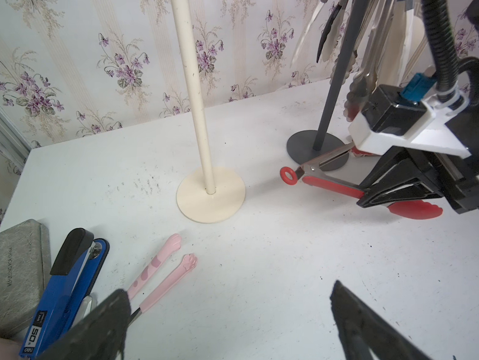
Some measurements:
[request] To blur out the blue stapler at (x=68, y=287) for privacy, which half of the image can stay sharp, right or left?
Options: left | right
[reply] right
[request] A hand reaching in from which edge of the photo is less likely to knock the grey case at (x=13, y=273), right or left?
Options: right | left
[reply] right
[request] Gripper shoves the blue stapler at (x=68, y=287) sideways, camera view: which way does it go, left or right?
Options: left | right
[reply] left
